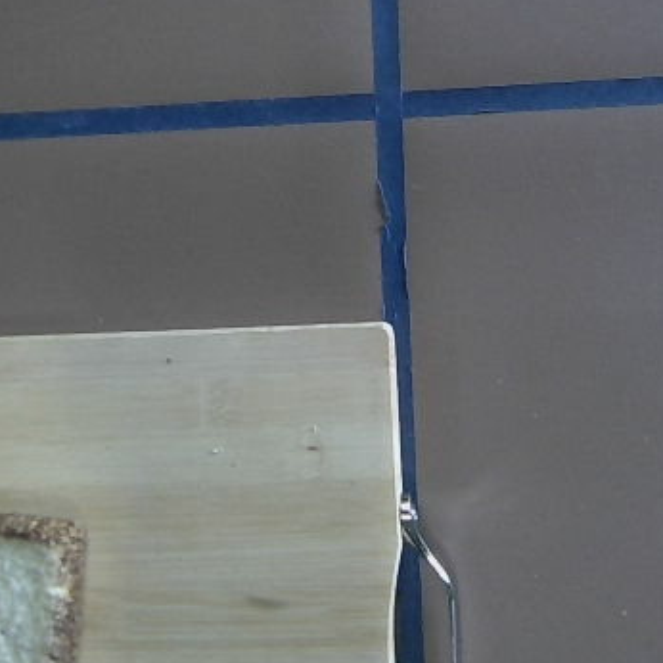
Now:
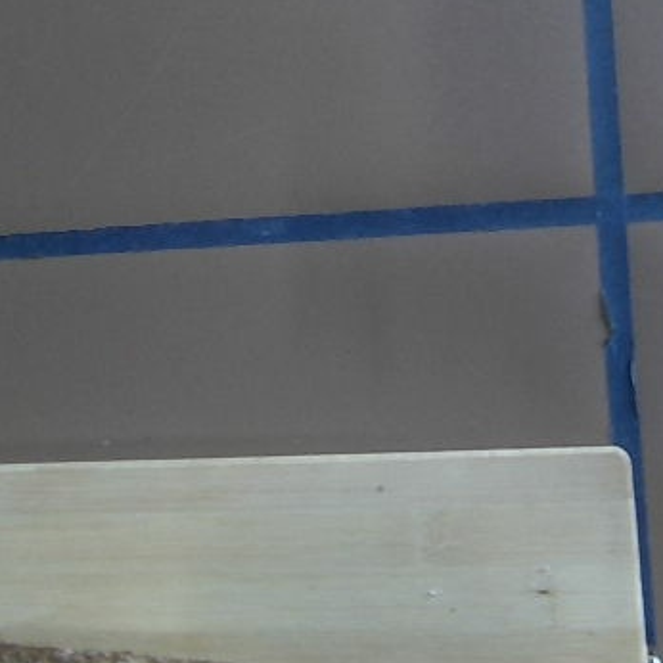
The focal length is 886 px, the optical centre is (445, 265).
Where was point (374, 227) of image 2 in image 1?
[168, 120]
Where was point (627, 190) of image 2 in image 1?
[404, 87]
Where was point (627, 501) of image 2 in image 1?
[388, 368]
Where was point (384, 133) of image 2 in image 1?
[177, 30]
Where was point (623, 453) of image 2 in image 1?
[388, 327]
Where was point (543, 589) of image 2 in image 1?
[311, 445]
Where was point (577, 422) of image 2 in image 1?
[351, 300]
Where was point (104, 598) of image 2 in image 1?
out of view
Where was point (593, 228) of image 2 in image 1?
[371, 123]
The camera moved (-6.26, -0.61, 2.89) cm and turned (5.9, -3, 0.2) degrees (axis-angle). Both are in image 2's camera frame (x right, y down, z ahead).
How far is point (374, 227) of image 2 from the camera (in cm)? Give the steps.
In image 1: (168, 120)
Lens distortion: small
With the camera's turn undone = (168, 120) rotated by (-5.9, 3, -0.2) degrees = (221, 215)
Shift in x = 221 − 374 = -153 px
Pixels from centre = 221 − 445 = -224 px
Depth = (focal length × move right − pixels from centre × move ahead) ÷ shift = (886 × (-6.26) − (-224) × 2.89) ÷ (-153) = (-5546.36 − (-647.36)) ÷ (-153) = -4899 ÷ (-153) = 32.0 cm
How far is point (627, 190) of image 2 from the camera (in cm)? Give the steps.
In image 1: (404, 87)
Lens distortion: small
With the camera's turn undone = (404, 87) rotated by (-5.9, 3, -0.2) degrees = (450, 181)
Shift in x = 450 − 627 = -177 px
Pixels from centre = 450 − 445 = 5 px
Depth = (focal length × move right − pixels from centre × move ahead) ÷ shift = (886 × (-6.26) − 5 × 2.89) ÷ (-177) = (-5546.36 − 14.45) ÷ (-177) = -5560.81 ÷ (-177) = 31.4 cm
